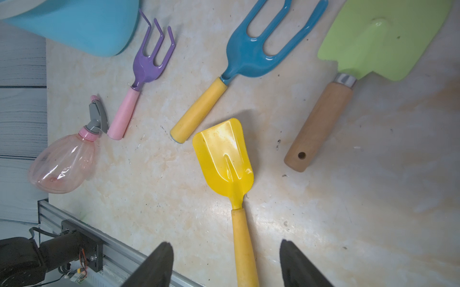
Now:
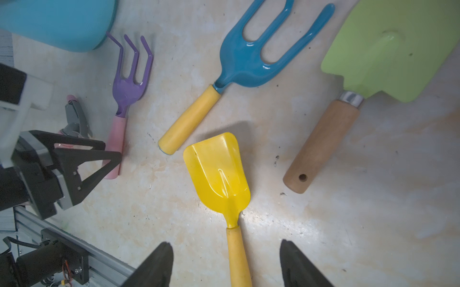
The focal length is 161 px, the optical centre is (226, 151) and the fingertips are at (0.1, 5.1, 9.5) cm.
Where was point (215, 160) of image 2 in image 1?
[222, 145]
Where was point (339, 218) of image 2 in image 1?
[338, 196]
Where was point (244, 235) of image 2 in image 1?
[248, 218]
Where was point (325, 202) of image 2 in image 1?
[325, 182]
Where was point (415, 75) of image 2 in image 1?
[403, 55]
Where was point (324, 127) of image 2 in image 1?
[321, 107]
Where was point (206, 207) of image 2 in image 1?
[212, 192]
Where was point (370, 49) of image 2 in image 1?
[361, 35]
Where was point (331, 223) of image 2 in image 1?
[331, 202]
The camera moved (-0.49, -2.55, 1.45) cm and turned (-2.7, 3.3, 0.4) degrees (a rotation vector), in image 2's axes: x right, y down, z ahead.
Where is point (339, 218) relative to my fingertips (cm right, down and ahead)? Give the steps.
Match in image 1: (338, 196)
Lens distortion: small
With the camera's turn undone = (338, 196) rotated by (2.7, -3.3, -0.4) degrees = (324, 186)
Parallax in y = 186 - 218 = -32 px
Pixels from centre = 186 - 151 = 35 px
Depth = (focal length * move down - pixels from centre * move ahead) / parallax = (161 * (-2.55) - 35 * 1.45) / (-32) = (-410.55 - 50.75) / (-32) = -461.3 / (-32) = 14.4 cm
Right of the camera ~ 10.1 cm
Down from the camera ~ 5.6 cm
Offset = (right, down, depth) - fingertips = (10.1, 5.6, 14.4) - (0.1, 5.1, 9.5) = (10.0, 0.5, 4.9) cm
Between the fingers? no
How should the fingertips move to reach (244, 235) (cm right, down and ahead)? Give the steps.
Match in image 1: (248, 218)
Lens distortion: small
With the camera's turn undone = (248, 218) rotated by (2.7, -3.3, -0.4) degrees = (239, 209)
Parallax in y = 209 - 235 = -26 px
Pixels from centre = 209 - 151 = 58 px
Depth = (focal length * move down - pixels from centre * move ahead) / parallax = (161 * (-2.55) - 58 * 1.45) / (-26) = (-410.55 - 84.1) / (-26) = -494.65 / (-26) = 19.0 cm
Right of the camera ~ 2.1 cm
Down from the camera ~ 9.2 cm
Offset = (right, down, depth) - fingertips = (2.1, 9.2, 19.0) - (0.1, 5.1, 9.5) = (2.0, 4.1, 9.5) cm
Between the fingers? no
